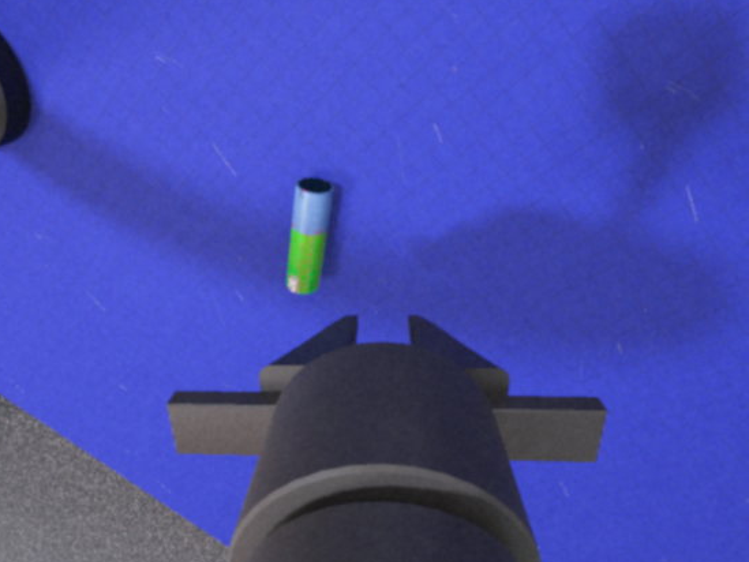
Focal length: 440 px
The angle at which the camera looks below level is 53 degrees.
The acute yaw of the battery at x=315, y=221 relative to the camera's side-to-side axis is 79 degrees.
